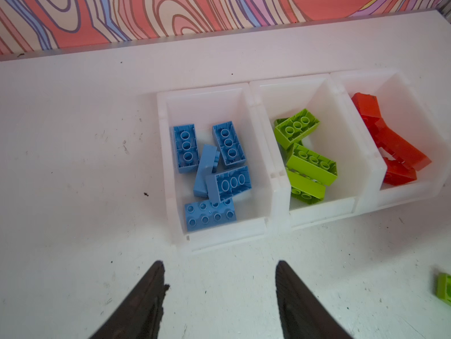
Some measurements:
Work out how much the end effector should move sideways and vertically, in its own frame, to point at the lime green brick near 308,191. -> right by 12.0 centimeters, down by 5.7 centimeters
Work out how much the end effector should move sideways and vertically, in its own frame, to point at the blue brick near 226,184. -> right by 1.1 centimeters, down by 4.3 centimeters
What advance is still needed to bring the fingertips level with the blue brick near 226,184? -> 14.4 centimeters
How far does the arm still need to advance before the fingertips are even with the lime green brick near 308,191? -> 14.9 centimeters
